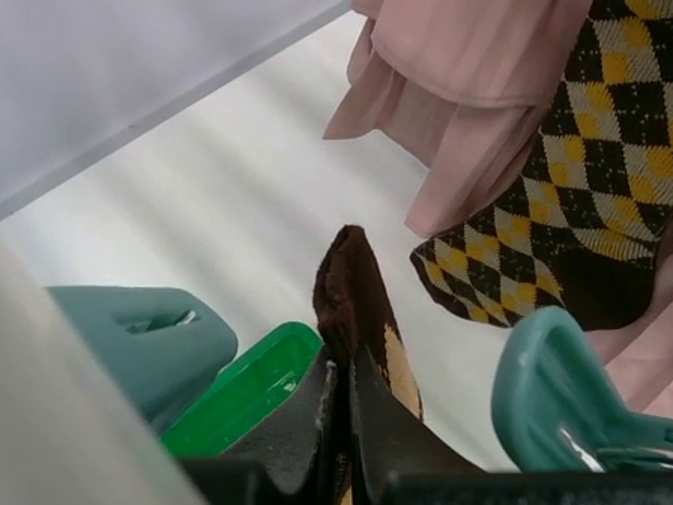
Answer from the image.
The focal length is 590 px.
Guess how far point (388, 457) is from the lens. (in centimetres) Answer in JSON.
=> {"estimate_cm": 7.9}
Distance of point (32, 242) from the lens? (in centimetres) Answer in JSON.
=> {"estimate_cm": 56.6}
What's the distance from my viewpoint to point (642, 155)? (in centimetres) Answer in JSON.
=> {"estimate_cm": 23.6}
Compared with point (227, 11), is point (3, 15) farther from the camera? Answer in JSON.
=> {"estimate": false}
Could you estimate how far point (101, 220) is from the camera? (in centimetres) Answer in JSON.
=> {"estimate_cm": 57.8}
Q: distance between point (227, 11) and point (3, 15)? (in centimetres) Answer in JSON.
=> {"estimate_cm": 22.9}
